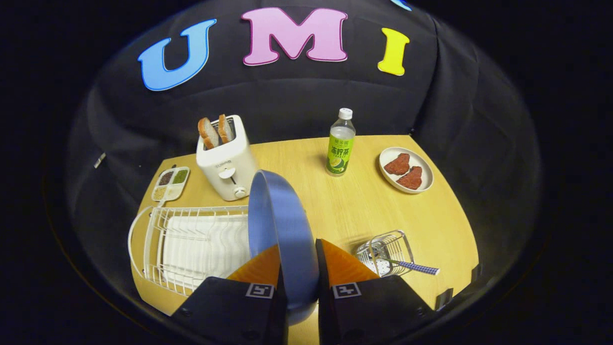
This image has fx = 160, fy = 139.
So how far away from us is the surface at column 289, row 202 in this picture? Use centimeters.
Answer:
roughly 11.5 cm
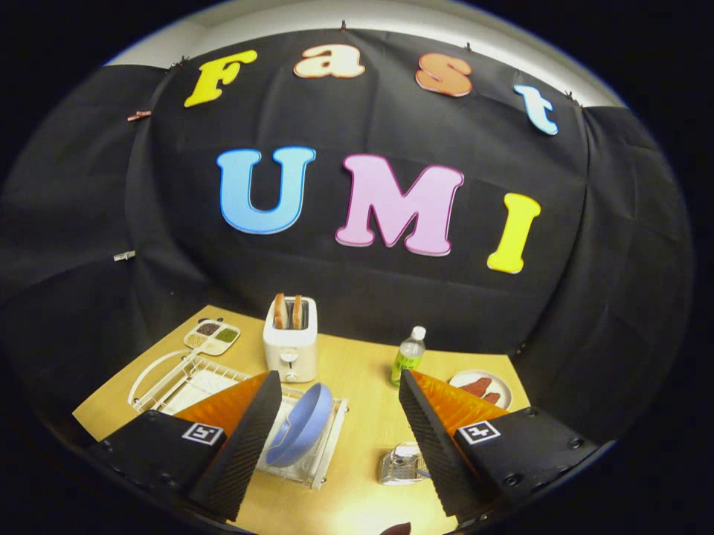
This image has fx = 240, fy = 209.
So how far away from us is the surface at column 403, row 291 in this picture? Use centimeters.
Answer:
roughly 75.7 cm
